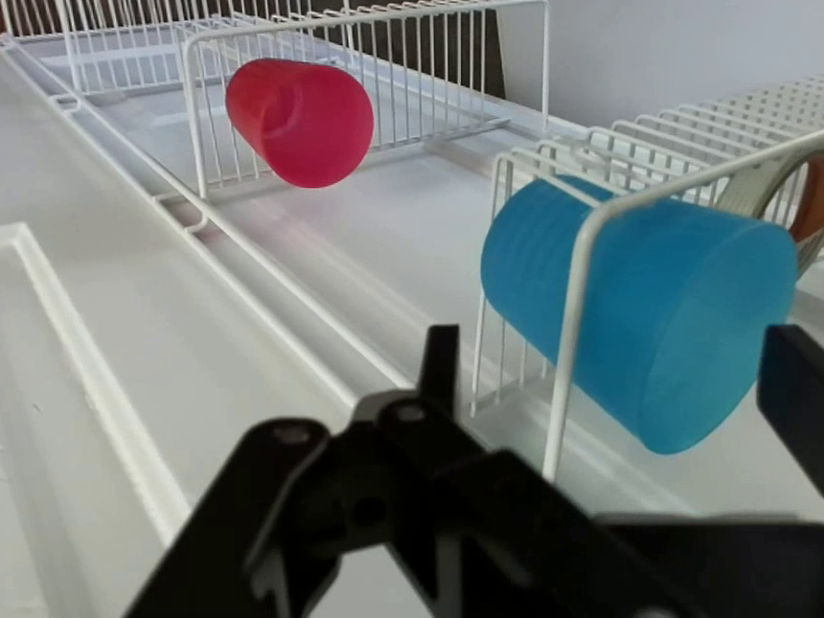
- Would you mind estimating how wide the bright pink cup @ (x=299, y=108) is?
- 9.4 cm
